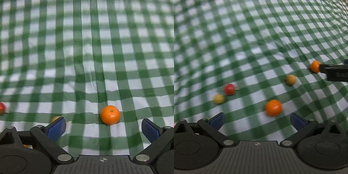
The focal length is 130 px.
The depth of the surface at (90, 115) is 275 mm.
The camera is separated from the surface at (94, 64) by 351 mm.
From the viewpoint of this photo, the surface at (46, 102) is 308 mm away.
In camera coordinates, the surface at (8, 65) has a depth of 399 mm.
